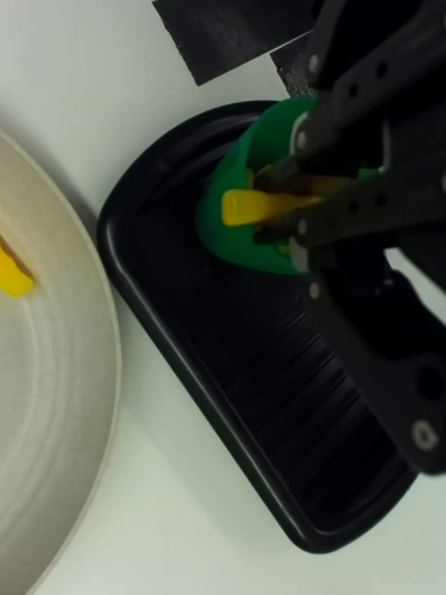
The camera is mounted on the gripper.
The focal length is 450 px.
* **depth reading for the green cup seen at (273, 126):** 0.205 m.
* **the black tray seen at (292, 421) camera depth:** 0.279 m.
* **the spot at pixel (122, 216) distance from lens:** 0.213 m.
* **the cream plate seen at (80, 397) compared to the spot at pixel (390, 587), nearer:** The cream plate seen at (80, 397).
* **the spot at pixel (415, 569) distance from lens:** 0.328 m.
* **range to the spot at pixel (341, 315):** 0.108 m.
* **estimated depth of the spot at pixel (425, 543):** 0.333 m.
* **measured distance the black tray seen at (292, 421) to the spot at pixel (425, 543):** 0.157 m.
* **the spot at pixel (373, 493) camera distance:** 0.279 m.
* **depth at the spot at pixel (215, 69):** 0.270 m.
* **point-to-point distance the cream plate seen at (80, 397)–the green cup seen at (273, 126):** 0.152 m.
